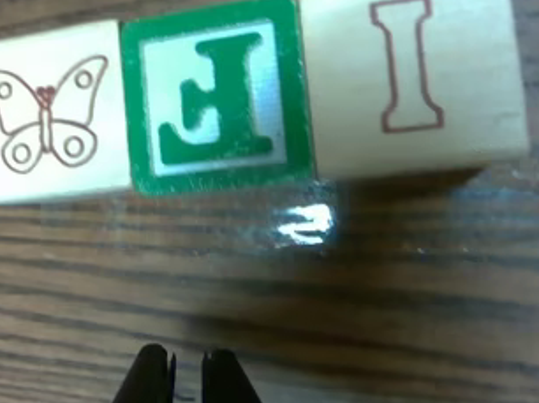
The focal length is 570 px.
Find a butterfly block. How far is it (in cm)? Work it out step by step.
Location: (46, 81)
Edge pixels: (42, 35), (55, 198)
Apparent size = sqrt((55 - 42)**2 + (198 - 35)**2) = 164 px
Physical size ~ 2.9 cm
Distance = focal length * physical size / apparent size = 570 * 2.9 / 164 = 10.1 cm
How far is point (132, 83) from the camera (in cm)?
9.6
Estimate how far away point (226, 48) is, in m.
0.092
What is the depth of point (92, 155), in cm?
9.8
